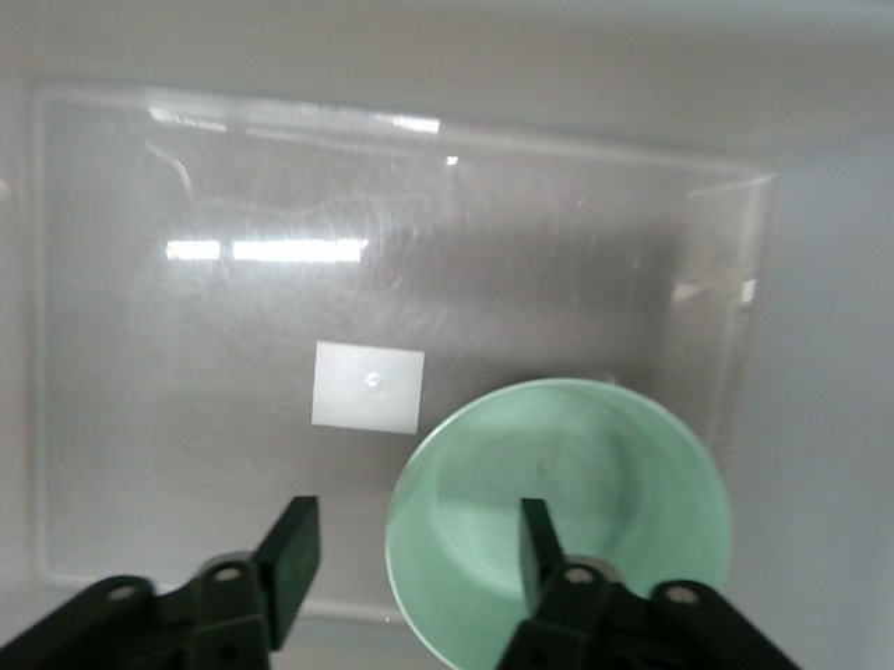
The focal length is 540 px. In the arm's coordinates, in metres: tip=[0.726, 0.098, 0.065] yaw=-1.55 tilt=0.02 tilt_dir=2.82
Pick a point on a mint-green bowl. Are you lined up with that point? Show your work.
Mint-green bowl: pixel (632, 487)
Where the gripper would land: (428, 470)
Offset right in the image ≈ 0.085 m
Offset up in the image ≈ -0.008 m
Image right, in the arm's axes = (cos(yaw), sin(yaw)) = (cos(-1.55), sin(-1.55)) = (0.021, -1.000)
Image up, in the arm's axes = (-sin(yaw), cos(yaw)) = (1.000, 0.021)
Move = offset right × image right + offset up × image up = 0.085 × (0.021, -1.000) + (-0.008) × (1.000, 0.021) = (-0.006, -0.085) m
New position = tip + move = (0.726, 0.098) + (-0.006, -0.085) = (0.720, 0.013) m
Length of the move = √((-0.006)² + (-0.085)²) = 0.085 m
Lined up (within 0.02 m)? 0.085 ≥ 0.02, so no
